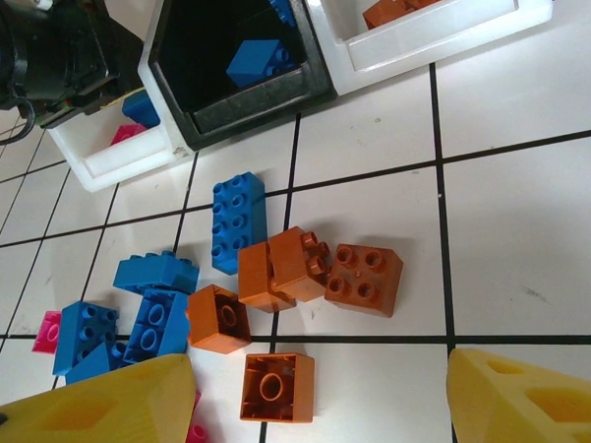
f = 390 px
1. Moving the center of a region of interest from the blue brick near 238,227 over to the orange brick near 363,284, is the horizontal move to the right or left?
right
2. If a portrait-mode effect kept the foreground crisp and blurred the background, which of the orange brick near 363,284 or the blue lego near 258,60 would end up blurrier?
the blue lego
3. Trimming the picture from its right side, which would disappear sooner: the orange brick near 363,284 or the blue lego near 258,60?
the orange brick
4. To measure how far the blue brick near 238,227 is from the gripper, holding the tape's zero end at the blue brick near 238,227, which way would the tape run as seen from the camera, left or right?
right
